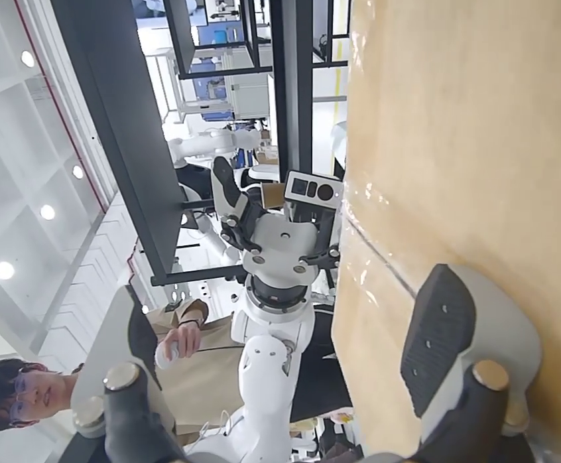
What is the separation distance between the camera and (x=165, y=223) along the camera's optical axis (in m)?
0.767

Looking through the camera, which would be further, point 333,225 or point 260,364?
point 260,364

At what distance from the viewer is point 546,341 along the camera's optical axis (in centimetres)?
7.3

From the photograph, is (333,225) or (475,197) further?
(333,225)

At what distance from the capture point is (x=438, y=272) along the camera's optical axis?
9.3cm

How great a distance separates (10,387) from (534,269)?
1.161 meters

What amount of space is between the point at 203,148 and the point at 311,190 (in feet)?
4.472

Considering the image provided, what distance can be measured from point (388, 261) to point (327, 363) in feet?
2.691

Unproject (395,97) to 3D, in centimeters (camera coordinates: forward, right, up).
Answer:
(13.1, 4.7, 5.5)

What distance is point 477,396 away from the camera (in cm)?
6.1

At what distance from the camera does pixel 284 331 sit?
1.261 ft

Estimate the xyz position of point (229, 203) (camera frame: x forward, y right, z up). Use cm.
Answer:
(27.0, -4.3, 2.0)

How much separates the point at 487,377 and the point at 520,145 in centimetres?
5.9

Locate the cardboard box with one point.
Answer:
(557, 101)

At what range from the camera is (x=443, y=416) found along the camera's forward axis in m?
0.062

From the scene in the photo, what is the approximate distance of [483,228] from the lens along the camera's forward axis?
92mm

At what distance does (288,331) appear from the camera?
0.383 metres

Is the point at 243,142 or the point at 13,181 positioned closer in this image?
the point at 243,142
